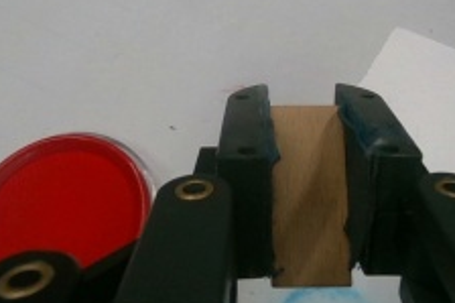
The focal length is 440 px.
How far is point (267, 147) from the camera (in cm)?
8.4
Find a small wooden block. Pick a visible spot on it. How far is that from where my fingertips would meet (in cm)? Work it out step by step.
Where the fingertips would meet: at (298, 133), depth ~ 10.8 cm
Small wooden block: at (309, 175), depth ~ 9.6 cm
Ahead = object depth - fingertip depth = 9.6 - 10.8 = -1.2 cm
Right of the fingertips ~ 0.2 cm
Down from the fingertips ~ 1.0 cm
Straight-line distance = sqrt(ahead**2 + right**2 + down**2) = sqrt((-1.2)**2 + 0.2**2 + 1.0**2) = 1.6 cm
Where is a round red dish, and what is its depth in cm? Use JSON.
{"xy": [61, 200], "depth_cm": 18.2}
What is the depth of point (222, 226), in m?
0.068
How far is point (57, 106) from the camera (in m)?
0.215
